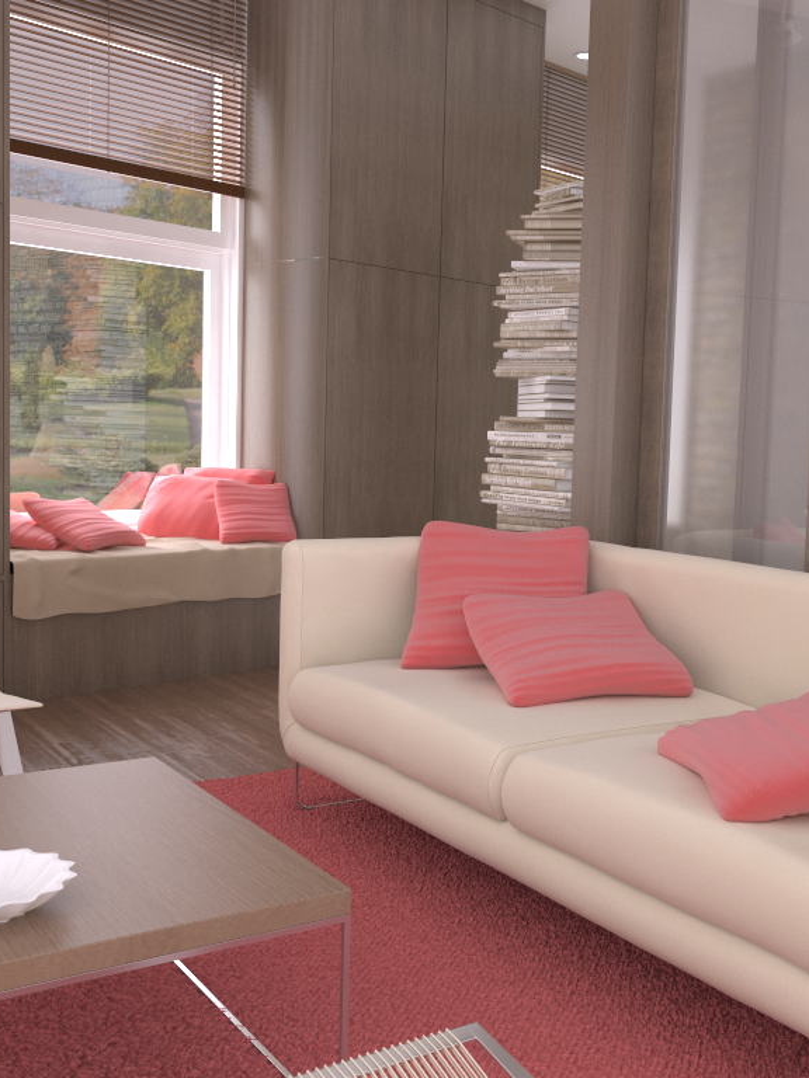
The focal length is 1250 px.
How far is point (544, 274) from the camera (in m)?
5.143
